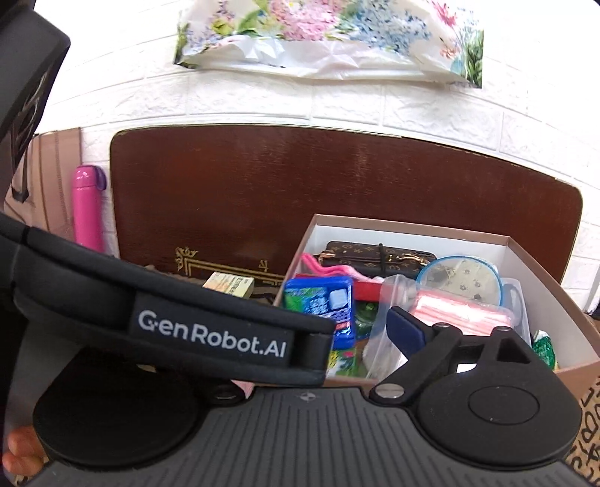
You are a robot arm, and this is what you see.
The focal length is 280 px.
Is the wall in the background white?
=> Yes, the wall is white.
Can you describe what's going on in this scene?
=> A black gripper labelled GenRobot.AI is in front of an open box filled with assorted items, including a blue packet and clear plastic containers. Behind the box is a dark brown wooden panel against a white brick-patterned wall. A pink bottle stands to the left, and a floral-printed sheet hangs at the top.
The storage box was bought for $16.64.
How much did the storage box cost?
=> $16.64
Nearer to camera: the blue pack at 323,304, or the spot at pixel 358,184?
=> The blue pack at 323,304
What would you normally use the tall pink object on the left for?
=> Holding a drink
